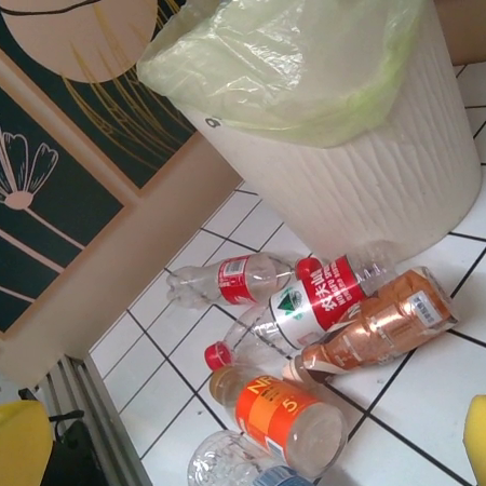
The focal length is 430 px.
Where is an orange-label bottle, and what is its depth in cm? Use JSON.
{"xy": [270, 405], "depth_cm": 35.2}
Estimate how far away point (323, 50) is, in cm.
27.7
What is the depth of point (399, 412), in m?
0.35
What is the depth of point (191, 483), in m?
0.37
